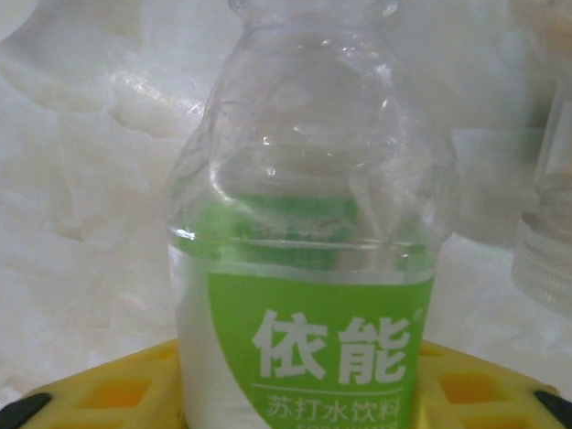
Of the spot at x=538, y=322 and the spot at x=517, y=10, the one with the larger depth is the spot at x=538, y=322.
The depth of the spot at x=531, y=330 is 122 mm.
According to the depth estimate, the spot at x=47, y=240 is 123 mm from the camera.
